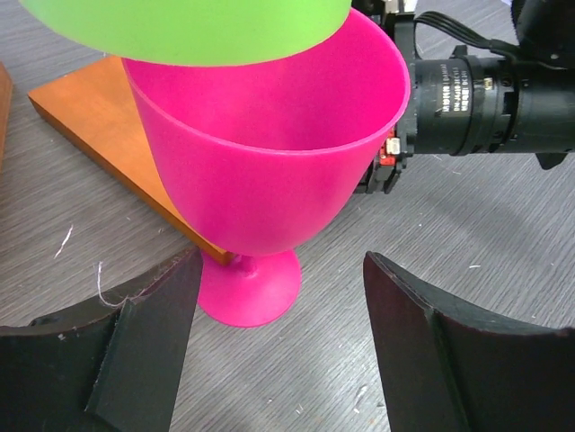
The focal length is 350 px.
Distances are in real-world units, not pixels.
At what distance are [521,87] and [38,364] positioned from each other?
22.9 cm

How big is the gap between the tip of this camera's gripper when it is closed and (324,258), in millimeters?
111

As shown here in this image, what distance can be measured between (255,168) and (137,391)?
0.062 m

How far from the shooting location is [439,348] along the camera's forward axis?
0.253 feet

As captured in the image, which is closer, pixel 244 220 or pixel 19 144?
pixel 244 220

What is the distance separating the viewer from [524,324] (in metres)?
0.075

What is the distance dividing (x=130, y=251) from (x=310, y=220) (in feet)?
0.549

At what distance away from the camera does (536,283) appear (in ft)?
0.889

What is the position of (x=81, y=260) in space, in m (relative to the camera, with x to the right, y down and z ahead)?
(-0.135, 0.028, 0.228)

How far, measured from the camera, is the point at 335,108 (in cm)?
14.0

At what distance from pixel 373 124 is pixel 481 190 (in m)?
0.244

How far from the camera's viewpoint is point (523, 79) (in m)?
0.186

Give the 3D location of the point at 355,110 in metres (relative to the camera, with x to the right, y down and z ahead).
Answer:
(0.025, -0.040, 0.132)

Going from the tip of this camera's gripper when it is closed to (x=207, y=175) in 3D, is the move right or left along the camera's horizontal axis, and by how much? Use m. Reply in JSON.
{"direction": "left", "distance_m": 0.019}

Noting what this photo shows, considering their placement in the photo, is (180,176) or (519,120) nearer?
(180,176)

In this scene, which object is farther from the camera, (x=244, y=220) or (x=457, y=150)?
(x=457, y=150)

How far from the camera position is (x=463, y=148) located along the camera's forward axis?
206 millimetres

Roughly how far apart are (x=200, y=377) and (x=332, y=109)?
0.535 ft

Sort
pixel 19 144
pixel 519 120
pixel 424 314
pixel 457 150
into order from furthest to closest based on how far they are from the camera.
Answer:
pixel 19 144
pixel 457 150
pixel 519 120
pixel 424 314

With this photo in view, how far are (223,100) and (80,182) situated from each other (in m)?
0.171

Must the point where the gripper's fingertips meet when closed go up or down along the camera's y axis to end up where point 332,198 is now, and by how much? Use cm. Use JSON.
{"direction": "up", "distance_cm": 2.3}

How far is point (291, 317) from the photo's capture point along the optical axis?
0.228 metres

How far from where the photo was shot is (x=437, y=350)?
7.9 centimetres

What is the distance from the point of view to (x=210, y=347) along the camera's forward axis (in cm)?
21.1

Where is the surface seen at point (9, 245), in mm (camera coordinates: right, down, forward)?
(-181, 18, 226)

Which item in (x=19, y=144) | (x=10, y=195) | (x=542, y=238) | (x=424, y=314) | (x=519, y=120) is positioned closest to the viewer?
(x=424, y=314)

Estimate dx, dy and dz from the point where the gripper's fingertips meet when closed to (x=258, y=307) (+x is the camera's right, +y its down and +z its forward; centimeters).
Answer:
(-1.7, 4.1, 7.7)
